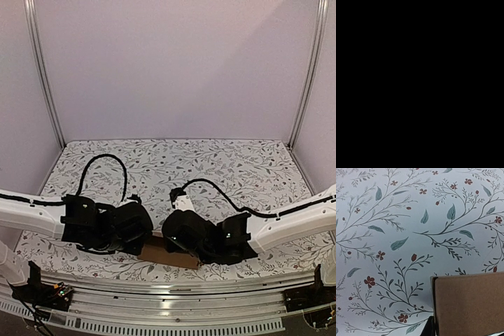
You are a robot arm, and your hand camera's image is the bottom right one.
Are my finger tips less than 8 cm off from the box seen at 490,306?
Yes.
